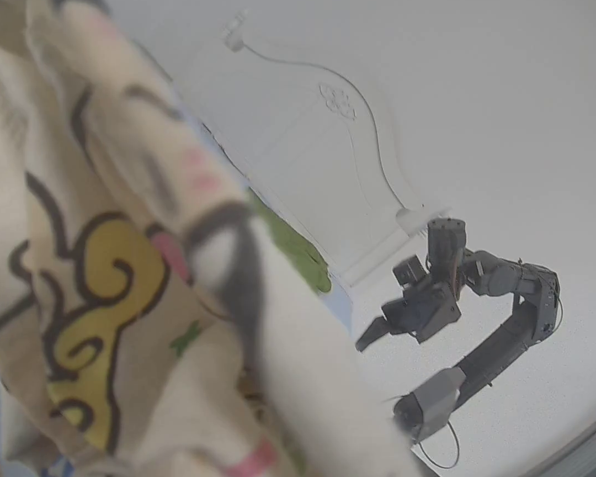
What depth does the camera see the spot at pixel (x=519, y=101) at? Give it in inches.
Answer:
It's 37.0 in away.
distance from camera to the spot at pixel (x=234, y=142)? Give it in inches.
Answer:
51.8 in from the camera.
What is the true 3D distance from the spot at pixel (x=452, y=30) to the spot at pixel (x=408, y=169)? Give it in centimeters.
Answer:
My estimate is 65.9 cm.
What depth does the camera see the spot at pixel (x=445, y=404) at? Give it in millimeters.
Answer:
I'd estimate 450 mm.
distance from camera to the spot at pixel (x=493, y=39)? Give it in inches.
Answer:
I'd say 35.7 in.
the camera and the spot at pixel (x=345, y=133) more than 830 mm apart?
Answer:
Yes
